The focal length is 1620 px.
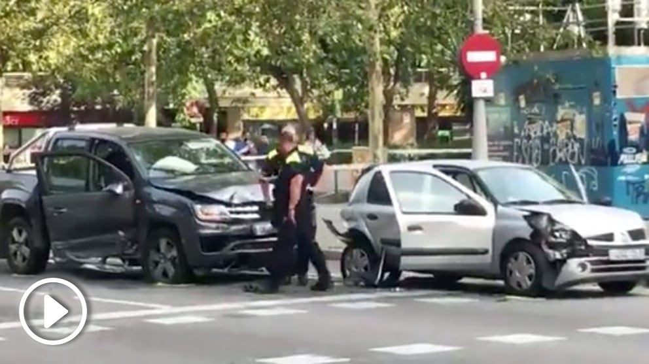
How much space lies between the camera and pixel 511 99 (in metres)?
27.0

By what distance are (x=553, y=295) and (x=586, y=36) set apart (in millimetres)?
10754

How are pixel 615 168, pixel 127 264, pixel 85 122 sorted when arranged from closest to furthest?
1. pixel 127 264
2. pixel 615 168
3. pixel 85 122

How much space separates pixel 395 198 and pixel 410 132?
61.1 metres

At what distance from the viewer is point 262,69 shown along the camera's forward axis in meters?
37.9

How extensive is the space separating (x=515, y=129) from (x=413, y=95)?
50289 millimetres

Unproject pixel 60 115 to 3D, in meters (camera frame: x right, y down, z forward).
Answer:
(-11.54, -2.89, 70.81)

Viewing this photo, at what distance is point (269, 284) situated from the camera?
1817 cm

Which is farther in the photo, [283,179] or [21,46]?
[21,46]

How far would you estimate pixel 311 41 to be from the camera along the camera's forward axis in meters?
26.6

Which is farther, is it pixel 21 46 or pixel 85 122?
pixel 85 122

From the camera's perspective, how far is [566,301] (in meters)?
16.9

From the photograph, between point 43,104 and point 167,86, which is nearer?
point 167,86

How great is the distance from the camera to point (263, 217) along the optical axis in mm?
19109

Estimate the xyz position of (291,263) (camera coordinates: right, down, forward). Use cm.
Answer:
(-37, 92, 1814)

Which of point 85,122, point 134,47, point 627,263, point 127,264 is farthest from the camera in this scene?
point 85,122

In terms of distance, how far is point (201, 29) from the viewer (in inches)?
1061

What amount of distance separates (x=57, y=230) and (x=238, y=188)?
107 inches

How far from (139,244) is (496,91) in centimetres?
958

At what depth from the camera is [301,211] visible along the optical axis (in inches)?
704

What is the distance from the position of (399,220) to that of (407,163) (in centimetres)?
104

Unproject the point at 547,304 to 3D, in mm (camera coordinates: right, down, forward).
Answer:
(2275, 1249, 16547)

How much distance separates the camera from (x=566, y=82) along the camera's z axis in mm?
25406
